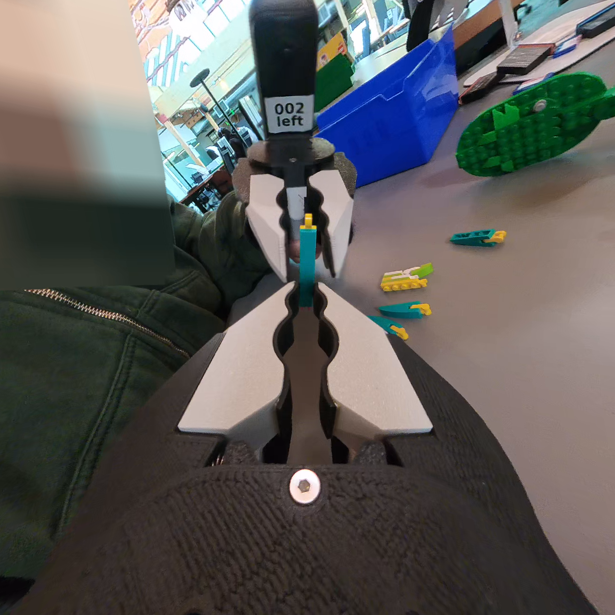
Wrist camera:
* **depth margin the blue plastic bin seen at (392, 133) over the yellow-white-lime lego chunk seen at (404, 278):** 121 mm
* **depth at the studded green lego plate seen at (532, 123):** 205 mm
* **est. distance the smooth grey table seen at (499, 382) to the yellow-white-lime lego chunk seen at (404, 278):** 105 mm
